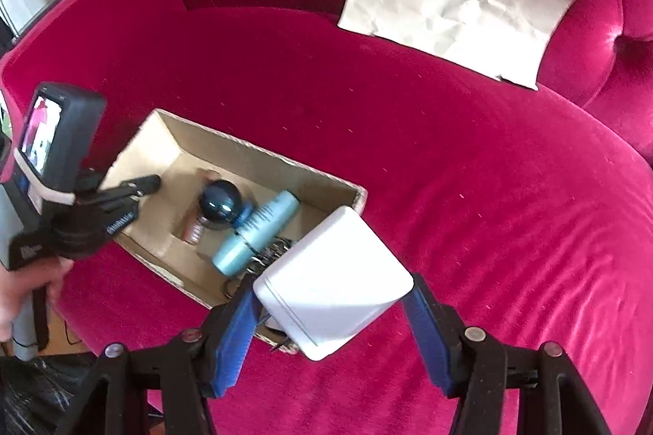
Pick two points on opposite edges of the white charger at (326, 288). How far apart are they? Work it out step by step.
Actual span ~ 4.8 cm
Endpoints: (280, 327), (382, 242)
Span in pixels = sqrt((382 - 280)**2 + (327 - 242)**2) = 133 px
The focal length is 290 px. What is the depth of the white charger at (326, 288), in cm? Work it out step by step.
Depth = focal length * actual span / span in pixels = 290 * 4.8 / 133 = 10.5 cm
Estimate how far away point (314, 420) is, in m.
0.189
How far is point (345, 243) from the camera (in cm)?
10.0
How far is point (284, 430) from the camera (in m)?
0.186
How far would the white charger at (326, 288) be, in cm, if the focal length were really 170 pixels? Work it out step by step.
Depth = focal length * actual span / span in pixels = 170 * 4.8 / 133 = 6.1 cm
